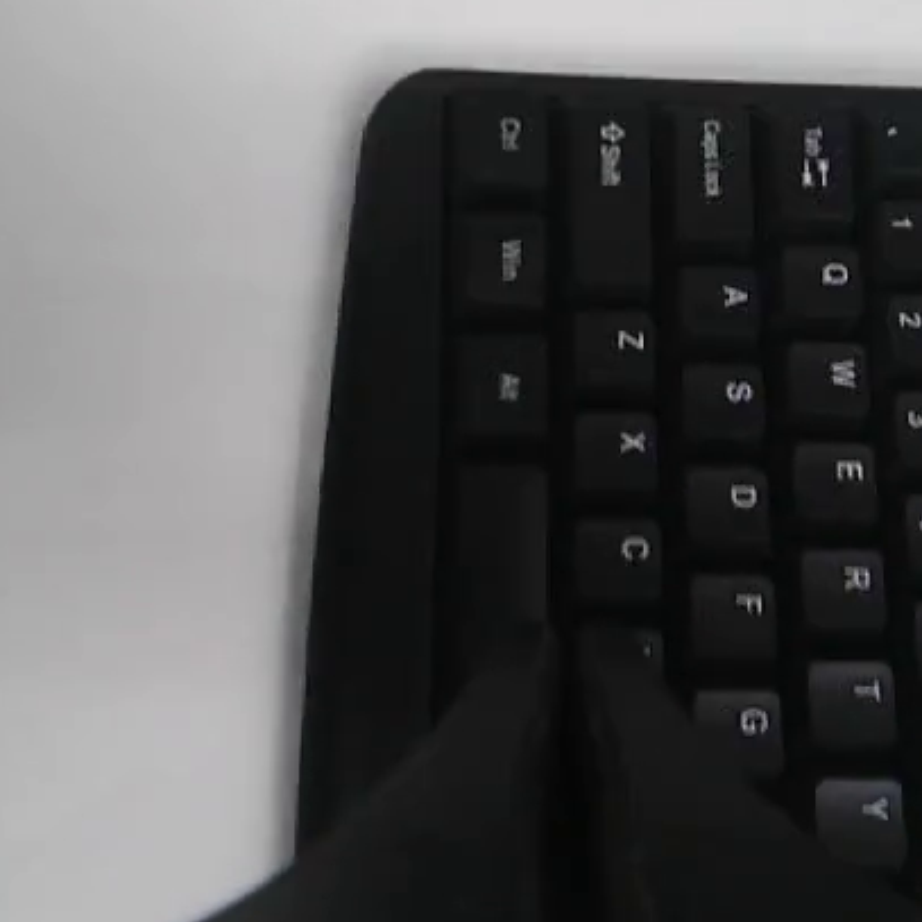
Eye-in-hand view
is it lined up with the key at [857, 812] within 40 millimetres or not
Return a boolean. False
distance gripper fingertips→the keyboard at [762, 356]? It measures 4 inches.
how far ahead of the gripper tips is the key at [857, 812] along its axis Around 2 inches to go.
